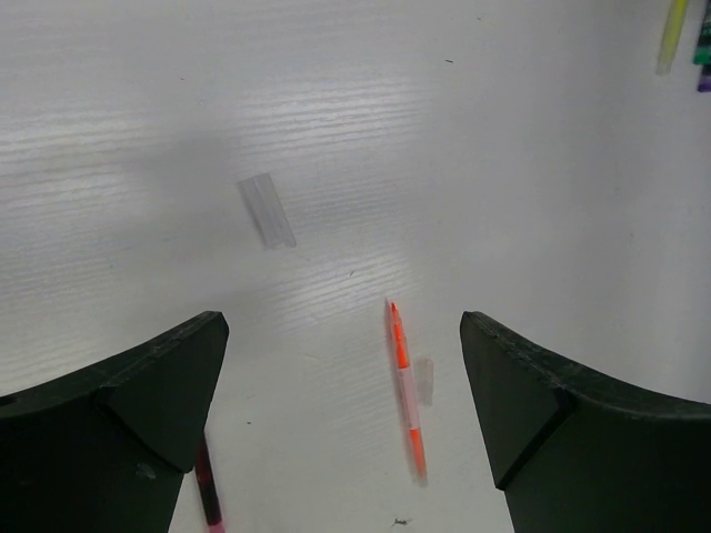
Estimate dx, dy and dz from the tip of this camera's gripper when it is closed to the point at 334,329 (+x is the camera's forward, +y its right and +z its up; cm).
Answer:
(11.7, -0.9, -1.8)

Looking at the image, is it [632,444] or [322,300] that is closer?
[632,444]

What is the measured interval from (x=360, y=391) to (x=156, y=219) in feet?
0.527

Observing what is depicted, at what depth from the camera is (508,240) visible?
0.304 meters

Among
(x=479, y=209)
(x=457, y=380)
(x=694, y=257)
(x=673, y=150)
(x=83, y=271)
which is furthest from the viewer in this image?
(x=694, y=257)

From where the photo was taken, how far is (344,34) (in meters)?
0.233

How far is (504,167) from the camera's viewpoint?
0.951 feet

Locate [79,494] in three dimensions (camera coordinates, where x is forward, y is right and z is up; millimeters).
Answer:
(74, -48, -38)

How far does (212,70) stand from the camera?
0.695 ft

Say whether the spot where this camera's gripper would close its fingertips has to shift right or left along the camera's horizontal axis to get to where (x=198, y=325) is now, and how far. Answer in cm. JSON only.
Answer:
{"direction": "left", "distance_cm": 4.1}

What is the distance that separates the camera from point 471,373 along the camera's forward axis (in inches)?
5.49

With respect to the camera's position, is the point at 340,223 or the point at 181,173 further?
the point at 340,223

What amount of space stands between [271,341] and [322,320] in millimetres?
32

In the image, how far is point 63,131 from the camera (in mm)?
194

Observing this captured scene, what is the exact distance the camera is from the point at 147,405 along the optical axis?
96mm

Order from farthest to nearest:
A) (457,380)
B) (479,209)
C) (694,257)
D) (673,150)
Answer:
1. (694,257)
2. (673,150)
3. (457,380)
4. (479,209)

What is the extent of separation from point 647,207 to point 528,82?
0.523ft

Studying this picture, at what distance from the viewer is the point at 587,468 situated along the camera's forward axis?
0.069m

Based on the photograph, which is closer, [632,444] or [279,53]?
[632,444]

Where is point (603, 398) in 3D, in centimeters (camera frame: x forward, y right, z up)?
(7.4, 4.2, -2.1)

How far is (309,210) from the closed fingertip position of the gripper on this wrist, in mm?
110

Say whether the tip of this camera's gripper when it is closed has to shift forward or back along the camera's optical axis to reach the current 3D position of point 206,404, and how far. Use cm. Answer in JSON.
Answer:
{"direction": "back", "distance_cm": 1.8}

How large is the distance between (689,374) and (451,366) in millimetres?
291

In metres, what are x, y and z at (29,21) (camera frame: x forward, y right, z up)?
(0.182, -0.139, 0.106)

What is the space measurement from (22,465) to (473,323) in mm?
113

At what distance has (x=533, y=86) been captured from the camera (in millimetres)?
285

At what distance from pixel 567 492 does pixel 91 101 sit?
230 mm
